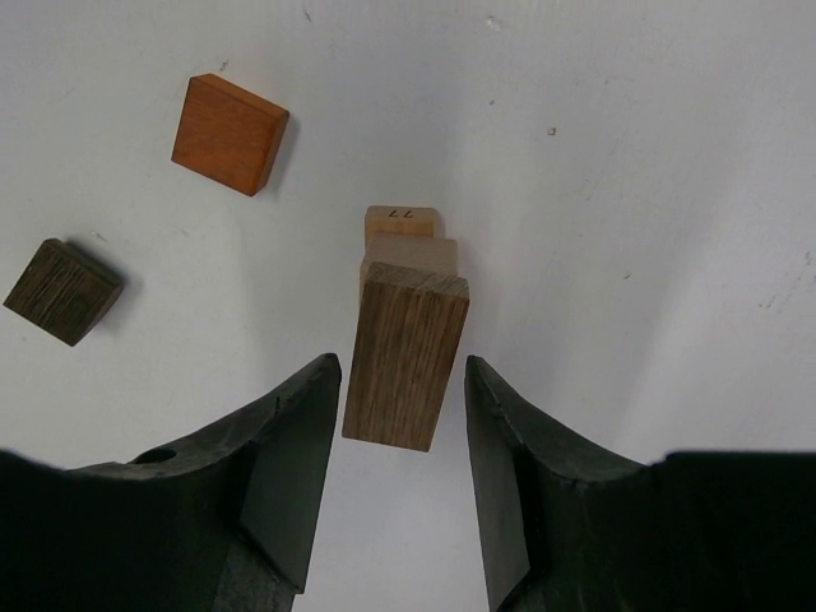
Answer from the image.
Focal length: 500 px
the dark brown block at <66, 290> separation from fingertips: 14.0 cm
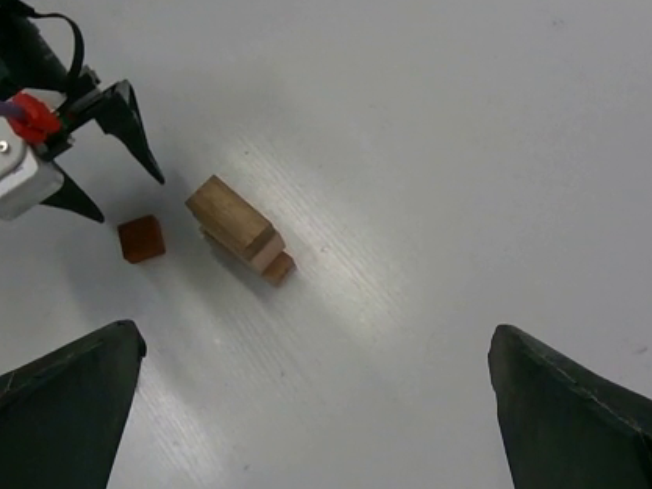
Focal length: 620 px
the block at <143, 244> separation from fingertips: 35.9 cm
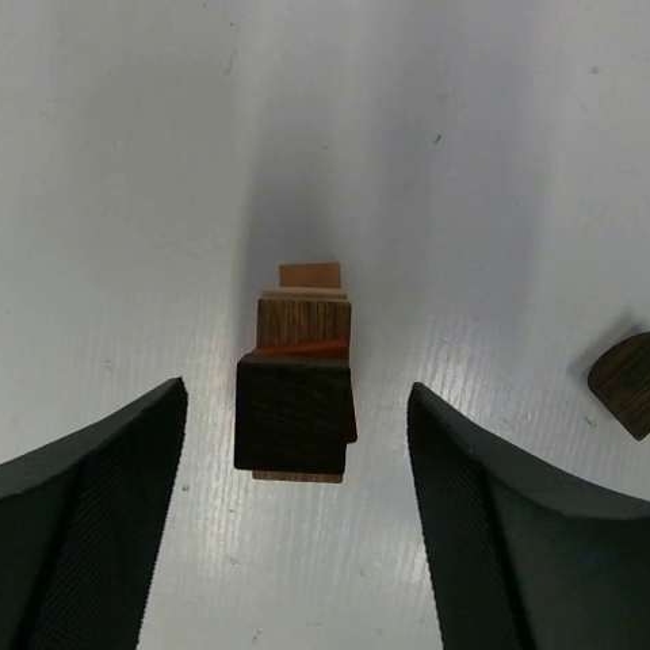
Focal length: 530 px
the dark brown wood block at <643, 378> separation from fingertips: 14.9 cm
